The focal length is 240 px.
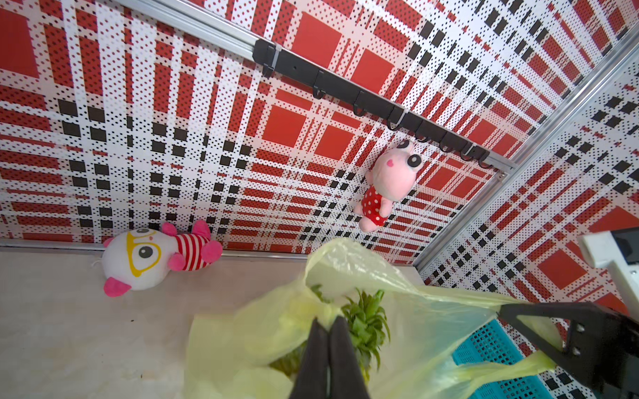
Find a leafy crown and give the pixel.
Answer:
(366, 316)

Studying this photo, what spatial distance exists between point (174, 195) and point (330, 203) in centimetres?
36.4

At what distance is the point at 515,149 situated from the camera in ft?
2.186

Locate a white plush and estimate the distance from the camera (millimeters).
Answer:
(150, 259), 440 millimeters

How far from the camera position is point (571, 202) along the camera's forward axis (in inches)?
22.89

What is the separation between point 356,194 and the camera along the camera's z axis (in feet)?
2.120

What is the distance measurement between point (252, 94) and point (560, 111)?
30.71 inches

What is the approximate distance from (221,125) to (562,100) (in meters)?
0.833

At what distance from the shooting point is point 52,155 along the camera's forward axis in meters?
0.390

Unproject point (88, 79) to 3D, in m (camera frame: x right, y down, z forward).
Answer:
(-0.320, -0.156, 0.337)

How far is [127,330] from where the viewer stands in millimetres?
419

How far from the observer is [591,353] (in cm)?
21.4

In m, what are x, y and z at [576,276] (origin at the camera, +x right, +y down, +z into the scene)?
(0.626, 0.175, 0.558)

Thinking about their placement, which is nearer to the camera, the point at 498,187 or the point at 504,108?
the point at 504,108

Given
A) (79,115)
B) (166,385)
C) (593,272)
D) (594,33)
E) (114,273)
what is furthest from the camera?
(593,272)

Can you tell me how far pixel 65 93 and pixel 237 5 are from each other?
26.7 centimetres

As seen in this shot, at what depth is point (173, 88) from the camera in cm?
36.9

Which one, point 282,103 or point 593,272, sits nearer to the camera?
point 282,103

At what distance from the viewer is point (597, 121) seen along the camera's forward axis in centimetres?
56.1
